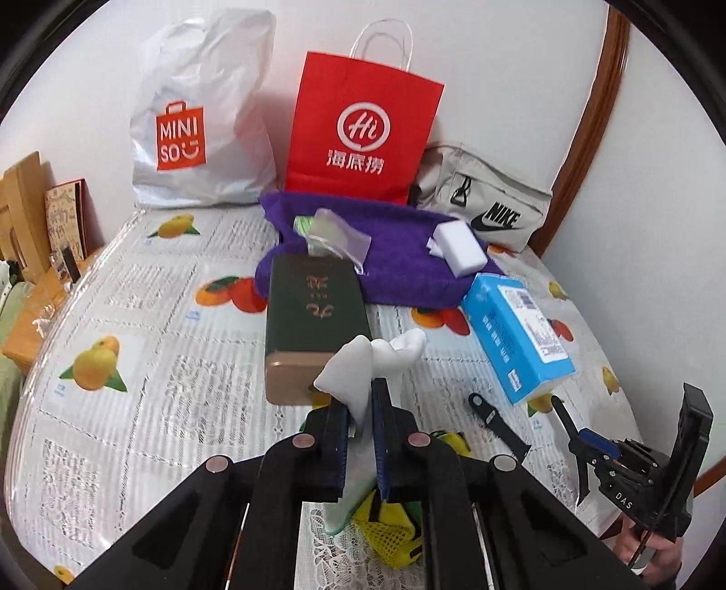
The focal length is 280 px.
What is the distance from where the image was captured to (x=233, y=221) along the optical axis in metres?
0.371

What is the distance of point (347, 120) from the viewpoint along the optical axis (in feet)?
1.191

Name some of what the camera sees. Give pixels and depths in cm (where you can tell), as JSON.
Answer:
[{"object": "white cloth", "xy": [363, 363], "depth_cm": 11.5}, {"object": "nearby desk", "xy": [29, 327]}]

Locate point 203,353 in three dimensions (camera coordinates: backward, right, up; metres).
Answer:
(-0.221, -0.139, -0.034)

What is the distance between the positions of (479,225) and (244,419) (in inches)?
20.75

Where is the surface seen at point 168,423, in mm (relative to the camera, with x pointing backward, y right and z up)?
(-169, -148, -85)

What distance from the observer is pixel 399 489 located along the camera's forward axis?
6.2cm

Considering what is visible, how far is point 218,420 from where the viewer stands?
7.33 inches

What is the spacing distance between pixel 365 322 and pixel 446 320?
0.523ft

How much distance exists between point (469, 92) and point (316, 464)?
681 millimetres

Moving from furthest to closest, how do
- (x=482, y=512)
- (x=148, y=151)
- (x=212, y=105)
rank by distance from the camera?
(x=148, y=151) > (x=212, y=105) > (x=482, y=512)

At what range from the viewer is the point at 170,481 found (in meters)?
0.140

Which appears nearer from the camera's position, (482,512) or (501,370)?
(482,512)

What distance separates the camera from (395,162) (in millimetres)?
424

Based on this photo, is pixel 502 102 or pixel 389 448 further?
pixel 502 102

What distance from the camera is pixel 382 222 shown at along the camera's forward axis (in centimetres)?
45.8

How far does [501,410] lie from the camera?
257 millimetres

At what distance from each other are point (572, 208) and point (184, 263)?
916 mm
